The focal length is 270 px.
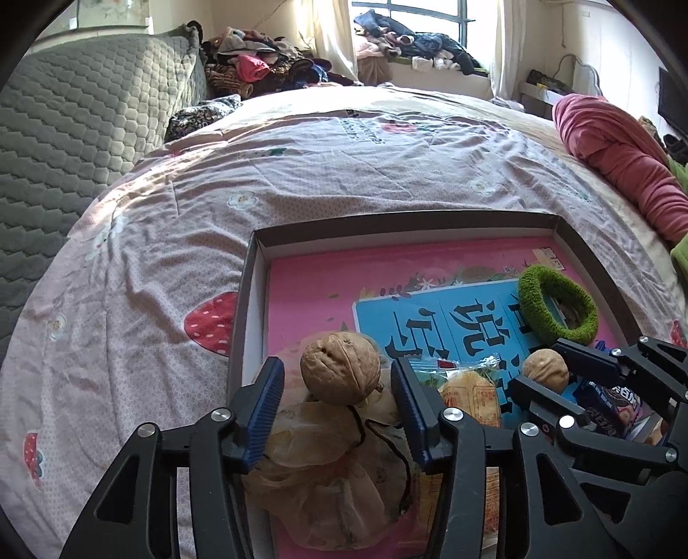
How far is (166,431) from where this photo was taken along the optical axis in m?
0.067

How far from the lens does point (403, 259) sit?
0.671 ft

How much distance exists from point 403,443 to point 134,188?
0.522 meters

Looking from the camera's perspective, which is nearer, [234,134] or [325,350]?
[325,350]

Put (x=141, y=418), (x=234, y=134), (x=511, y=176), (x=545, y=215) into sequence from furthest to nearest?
(x=234, y=134)
(x=511, y=176)
(x=545, y=215)
(x=141, y=418)

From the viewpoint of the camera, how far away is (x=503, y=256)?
20.5 centimetres

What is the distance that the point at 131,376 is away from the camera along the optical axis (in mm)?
146

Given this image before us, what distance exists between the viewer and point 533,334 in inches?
6.16

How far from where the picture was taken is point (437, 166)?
30.0 cm

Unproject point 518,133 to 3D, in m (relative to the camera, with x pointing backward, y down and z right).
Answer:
(-0.480, -0.420, 0.465)

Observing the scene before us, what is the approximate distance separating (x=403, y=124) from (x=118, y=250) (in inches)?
21.33

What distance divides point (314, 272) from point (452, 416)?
14.9cm

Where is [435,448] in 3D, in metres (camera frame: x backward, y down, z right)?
(-0.065, 0.045, 0.028)

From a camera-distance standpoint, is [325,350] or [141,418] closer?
[325,350]

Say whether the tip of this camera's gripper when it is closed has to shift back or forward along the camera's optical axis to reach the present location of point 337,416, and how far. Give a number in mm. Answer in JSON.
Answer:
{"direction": "back", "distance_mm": 29}

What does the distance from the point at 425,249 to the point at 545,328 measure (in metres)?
0.116

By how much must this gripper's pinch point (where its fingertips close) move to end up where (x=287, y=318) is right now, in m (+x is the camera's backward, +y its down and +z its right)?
(-0.045, -0.019, -0.035)

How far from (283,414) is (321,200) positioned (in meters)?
0.200

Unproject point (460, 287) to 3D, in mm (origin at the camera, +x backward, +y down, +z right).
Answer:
(-186, -6, 90)

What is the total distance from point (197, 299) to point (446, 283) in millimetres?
194

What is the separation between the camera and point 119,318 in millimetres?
178

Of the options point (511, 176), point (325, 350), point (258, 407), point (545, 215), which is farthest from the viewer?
point (511, 176)

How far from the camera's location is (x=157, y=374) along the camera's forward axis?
0.150 m

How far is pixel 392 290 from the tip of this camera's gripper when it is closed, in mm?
78

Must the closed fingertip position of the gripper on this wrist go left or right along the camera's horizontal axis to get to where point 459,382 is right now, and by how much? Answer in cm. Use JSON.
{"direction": "right", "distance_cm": 5.6}

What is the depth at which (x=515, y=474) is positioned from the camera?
0.163 feet

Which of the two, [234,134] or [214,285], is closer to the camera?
[214,285]
